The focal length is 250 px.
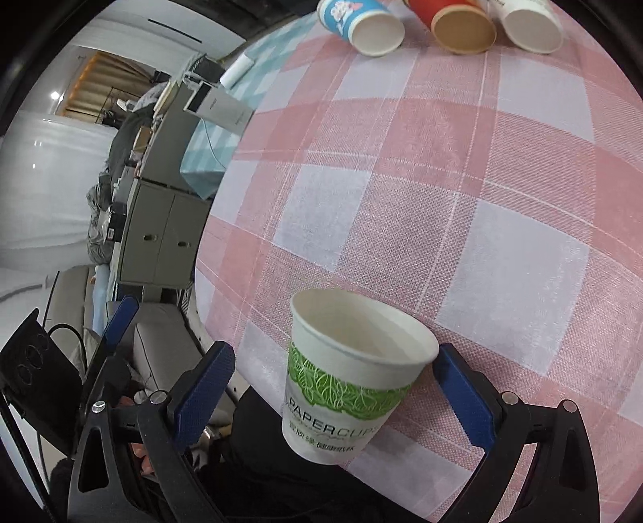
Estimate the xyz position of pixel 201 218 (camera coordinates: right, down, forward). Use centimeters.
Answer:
(-60.8, -27.5, 103.1)

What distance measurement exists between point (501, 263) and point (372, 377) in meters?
0.094

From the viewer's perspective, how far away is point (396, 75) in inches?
6.18

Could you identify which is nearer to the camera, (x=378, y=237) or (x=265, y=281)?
(x=378, y=237)

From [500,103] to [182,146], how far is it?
1.077 metres

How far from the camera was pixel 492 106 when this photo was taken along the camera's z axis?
112 millimetres

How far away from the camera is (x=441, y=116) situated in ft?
0.440

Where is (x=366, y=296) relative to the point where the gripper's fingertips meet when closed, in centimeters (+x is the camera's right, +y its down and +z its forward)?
(2.2, -2.3, 2.8)

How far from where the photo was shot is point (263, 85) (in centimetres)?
45.8

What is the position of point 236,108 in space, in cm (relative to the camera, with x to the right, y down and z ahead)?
(-20.7, -36.7, 41.9)

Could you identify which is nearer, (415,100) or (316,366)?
(316,366)

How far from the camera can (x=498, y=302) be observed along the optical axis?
110mm

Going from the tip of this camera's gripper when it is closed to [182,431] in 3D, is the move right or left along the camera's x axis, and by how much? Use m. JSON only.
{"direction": "left", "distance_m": 0.050}

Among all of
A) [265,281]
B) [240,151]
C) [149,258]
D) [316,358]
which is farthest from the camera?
[149,258]

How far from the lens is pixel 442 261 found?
0.430 ft

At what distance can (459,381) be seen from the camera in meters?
0.082

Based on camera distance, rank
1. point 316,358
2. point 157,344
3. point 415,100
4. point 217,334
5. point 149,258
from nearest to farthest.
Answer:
point 316,358, point 415,100, point 217,334, point 149,258, point 157,344

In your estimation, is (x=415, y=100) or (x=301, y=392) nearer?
(x=301, y=392)

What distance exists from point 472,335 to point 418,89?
183 millimetres

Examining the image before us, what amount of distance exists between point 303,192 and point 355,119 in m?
0.079

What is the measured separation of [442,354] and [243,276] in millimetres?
197

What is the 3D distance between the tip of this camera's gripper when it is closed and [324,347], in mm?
46

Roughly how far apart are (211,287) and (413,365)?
0.849ft

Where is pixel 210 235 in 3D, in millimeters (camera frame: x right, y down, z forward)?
(-157, -54, 292)

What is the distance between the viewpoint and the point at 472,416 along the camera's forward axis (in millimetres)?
67

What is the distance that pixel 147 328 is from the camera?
1.063 m

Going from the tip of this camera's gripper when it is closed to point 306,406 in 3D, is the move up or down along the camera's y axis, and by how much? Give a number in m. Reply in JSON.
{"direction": "down", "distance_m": 0.020}
